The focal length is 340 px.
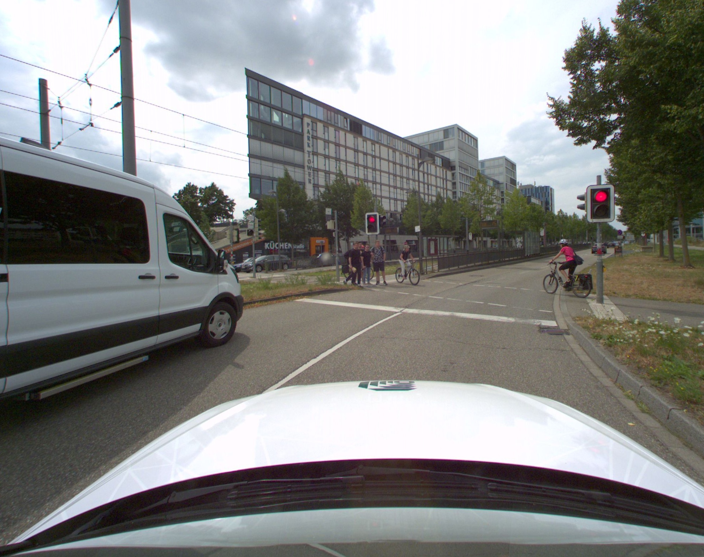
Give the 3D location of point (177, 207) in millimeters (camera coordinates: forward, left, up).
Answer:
(4798, 2336, 966)

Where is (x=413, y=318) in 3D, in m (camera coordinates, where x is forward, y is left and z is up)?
(7.50, -1.39, -0.85)

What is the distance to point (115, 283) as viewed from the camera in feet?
12.7

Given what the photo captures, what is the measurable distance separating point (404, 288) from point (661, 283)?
9.49 metres

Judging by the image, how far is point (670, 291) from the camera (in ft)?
32.6

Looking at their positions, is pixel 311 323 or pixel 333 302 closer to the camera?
pixel 311 323

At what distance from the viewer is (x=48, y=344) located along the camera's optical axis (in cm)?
321

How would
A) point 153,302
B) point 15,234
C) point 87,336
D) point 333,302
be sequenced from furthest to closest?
point 333,302 → point 153,302 → point 87,336 → point 15,234

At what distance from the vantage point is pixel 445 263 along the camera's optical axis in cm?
2026

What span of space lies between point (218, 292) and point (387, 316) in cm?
370

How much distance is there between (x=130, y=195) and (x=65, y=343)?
5.41 ft

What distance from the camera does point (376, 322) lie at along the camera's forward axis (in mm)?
7223

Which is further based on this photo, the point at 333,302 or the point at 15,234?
the point at 333,302

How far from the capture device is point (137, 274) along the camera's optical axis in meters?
4.11

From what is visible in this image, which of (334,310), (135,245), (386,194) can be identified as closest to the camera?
(135,245)

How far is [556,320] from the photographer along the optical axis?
6.94 m

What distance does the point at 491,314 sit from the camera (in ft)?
25.3

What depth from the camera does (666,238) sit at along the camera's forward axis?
32851 mm

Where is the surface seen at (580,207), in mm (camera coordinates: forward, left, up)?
(8945, -6428, 1952)

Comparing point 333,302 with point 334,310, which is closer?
point 334,310

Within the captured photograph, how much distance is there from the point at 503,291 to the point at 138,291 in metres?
10.8

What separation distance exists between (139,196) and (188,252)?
4.11 ft

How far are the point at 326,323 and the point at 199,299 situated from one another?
2.54 meters
